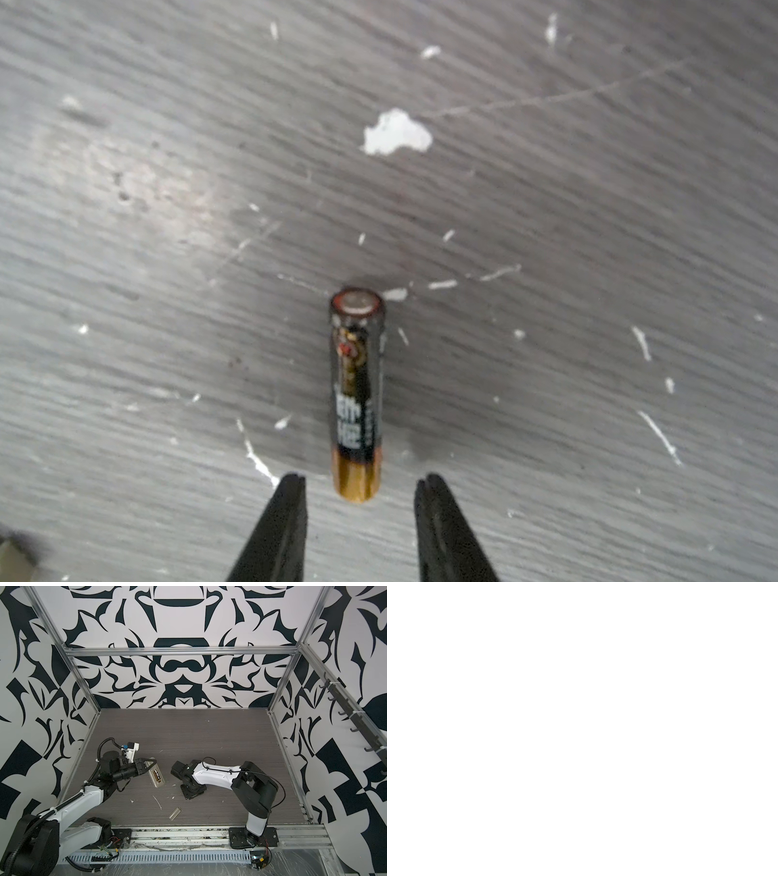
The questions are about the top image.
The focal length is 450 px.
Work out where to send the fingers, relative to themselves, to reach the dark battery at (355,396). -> 0.0 inches to the left, 0.9 inches up, 0.1 inches forward
